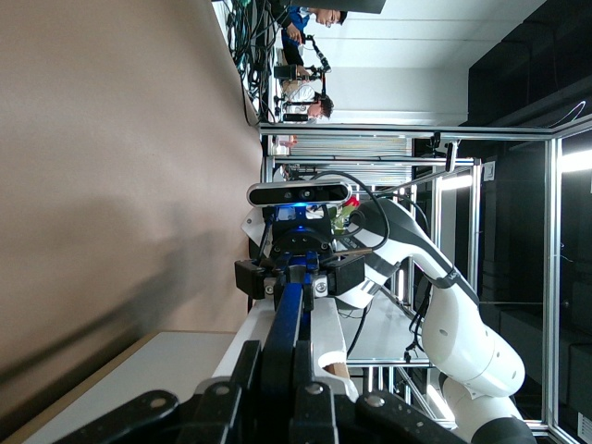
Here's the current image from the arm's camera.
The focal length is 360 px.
depth reading for the bar at pixel x=288, y=310 ... 183 mm.
depth reading for point x=206, y=201 ... 675 mm.
depth reading for point x=20, y=170 ... 231 mm.
depth reading for point x=455, y=328 ... 534 mm.
depth reading for point x=329, y=234 ... 336 mm.
depth reading for point x=249, y=16 ... 890 mm.
Euclidean distance point x=206, y=201 to the bar at pixel x=288, y=310 ... 528 mm.
